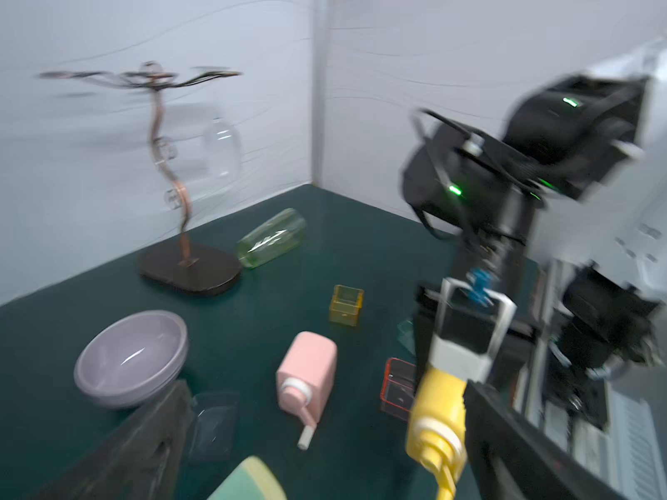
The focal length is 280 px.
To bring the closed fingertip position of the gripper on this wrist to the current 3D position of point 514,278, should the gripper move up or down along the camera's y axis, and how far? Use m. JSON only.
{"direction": "up", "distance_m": 0.026}

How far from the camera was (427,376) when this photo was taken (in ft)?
0.72

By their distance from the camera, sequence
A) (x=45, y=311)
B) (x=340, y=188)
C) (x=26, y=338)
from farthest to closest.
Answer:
1. (x=340, y=188)
2. (x=45, y=311)
3. (x=26, y=338)

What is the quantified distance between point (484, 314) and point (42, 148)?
0.67 meters

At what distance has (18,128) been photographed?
42.4cm

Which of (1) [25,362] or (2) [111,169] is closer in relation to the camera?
(1) [25,362]

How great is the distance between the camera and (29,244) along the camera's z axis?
0.48 m

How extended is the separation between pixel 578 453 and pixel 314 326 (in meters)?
0.36

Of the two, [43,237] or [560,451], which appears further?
[43,237]

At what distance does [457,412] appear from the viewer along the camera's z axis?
0.20 m

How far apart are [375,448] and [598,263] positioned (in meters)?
0.37

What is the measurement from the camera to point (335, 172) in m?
0.97

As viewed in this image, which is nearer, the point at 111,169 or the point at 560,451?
the point at 560,451

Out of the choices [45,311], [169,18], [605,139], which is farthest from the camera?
[169,18]

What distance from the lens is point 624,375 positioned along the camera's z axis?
41.8cm

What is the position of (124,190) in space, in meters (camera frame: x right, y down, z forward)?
(-0.431, -0.115, 0.568)

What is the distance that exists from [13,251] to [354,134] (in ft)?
2.65

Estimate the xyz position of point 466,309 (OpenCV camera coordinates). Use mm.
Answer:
(94, 39, 202)

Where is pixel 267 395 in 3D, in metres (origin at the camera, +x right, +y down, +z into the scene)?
(-0.086, 0.177, 0.369)

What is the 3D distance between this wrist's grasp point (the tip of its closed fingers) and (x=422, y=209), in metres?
0.17

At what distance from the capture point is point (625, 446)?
345 millimetres

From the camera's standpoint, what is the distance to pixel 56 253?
515 mm

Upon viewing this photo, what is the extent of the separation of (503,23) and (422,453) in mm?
740

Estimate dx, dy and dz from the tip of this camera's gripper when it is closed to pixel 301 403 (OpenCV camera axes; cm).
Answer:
(-3.3, 10.6, 20.7)

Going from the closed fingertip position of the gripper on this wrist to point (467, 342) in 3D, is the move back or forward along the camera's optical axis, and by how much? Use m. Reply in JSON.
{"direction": "forward", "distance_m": 0.105}

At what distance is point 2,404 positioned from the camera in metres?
0.34

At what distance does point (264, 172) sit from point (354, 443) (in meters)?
0.70
